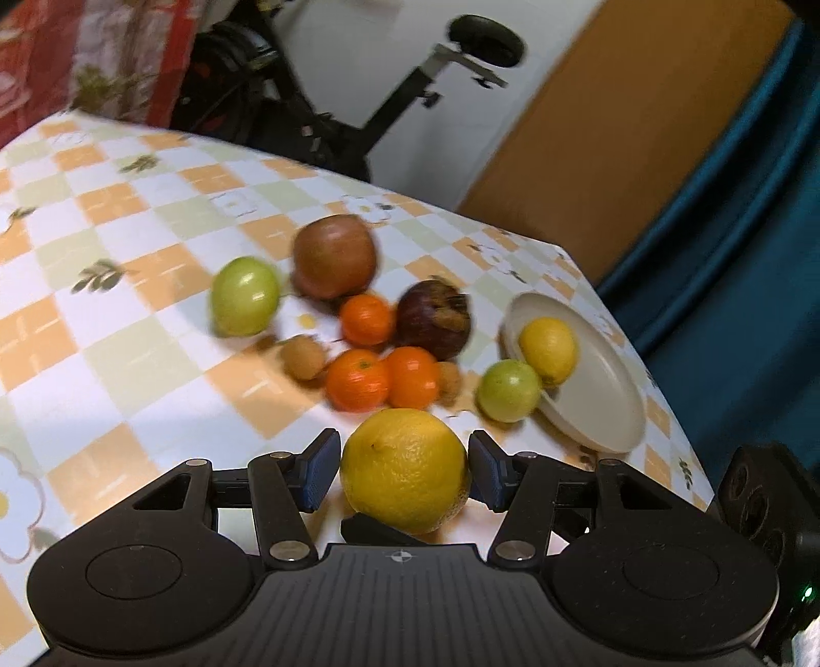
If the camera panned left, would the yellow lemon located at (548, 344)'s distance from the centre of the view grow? yes
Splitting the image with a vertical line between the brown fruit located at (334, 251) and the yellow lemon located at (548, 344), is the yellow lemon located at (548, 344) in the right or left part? right
